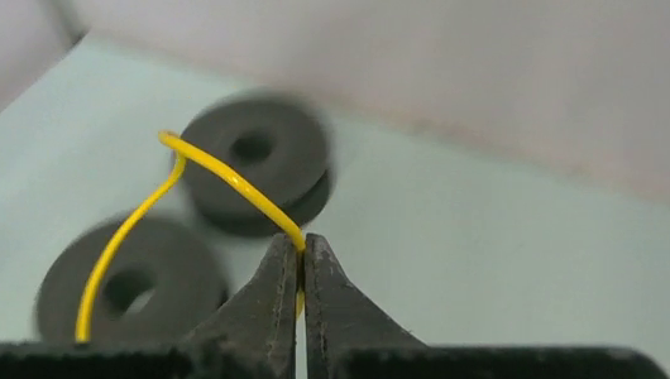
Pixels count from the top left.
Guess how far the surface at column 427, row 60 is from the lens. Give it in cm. 69.7 centimeters
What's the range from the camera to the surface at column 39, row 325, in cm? 53.8 centimeters
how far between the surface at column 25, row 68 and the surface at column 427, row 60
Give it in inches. 27.8 inches
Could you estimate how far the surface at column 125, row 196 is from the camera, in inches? 28.4 inches
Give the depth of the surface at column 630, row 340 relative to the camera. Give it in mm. 574 millimeters
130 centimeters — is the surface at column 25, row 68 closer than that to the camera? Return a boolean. True
